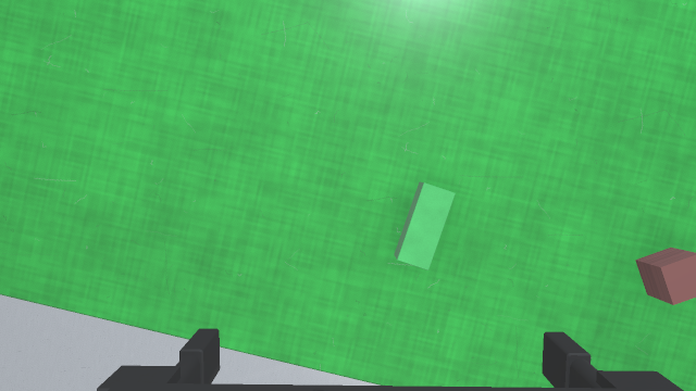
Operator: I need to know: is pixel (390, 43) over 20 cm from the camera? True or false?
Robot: True.
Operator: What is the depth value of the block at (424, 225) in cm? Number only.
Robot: 42.5
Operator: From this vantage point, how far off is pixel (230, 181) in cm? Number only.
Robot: 45.5
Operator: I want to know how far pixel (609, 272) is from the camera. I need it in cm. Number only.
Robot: 45.7
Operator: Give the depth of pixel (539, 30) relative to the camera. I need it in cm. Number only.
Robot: 44.8
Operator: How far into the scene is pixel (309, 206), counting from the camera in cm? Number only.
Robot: 45.6
